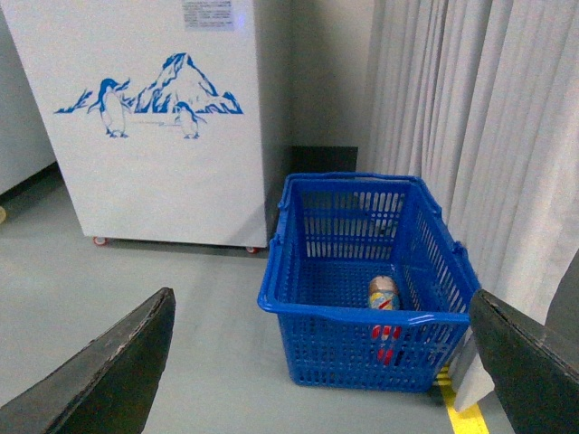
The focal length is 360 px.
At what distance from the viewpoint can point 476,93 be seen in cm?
50.3

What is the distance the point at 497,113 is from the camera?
468 mm

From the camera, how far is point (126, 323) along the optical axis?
0.266 ft

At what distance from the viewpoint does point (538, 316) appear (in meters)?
0.471

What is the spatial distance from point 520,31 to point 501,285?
1.068 ft

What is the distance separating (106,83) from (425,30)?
0.640 metres

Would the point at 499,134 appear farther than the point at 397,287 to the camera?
No

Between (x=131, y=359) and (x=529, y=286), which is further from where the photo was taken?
(x=529, y=286)

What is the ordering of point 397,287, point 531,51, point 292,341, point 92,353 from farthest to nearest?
point 397,287 > point 292,341 > point 531,51 > point 92,353

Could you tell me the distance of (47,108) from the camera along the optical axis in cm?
75.6

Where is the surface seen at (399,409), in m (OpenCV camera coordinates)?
(0.191, 0.328, 0.624)

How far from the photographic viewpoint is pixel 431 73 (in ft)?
2.209

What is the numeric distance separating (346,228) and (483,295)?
2.516 feet

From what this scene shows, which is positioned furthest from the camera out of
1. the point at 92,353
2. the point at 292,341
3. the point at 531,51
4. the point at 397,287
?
the point at 397,287

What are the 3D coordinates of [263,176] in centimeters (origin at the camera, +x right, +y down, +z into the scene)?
(-5.9, -10.2, 82.4)

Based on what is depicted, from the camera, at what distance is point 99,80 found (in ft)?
2.359

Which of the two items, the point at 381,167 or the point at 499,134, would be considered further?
the point at 381,167

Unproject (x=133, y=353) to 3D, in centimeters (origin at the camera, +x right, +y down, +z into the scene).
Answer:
(-3.4, 2.9, 7.7)

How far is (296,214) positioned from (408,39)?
0.456 m

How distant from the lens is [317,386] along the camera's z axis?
65.4 centimetres

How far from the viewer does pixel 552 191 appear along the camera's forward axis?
39.5 centimetres

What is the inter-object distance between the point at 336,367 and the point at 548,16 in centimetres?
54.6

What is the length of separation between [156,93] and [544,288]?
73.3cm
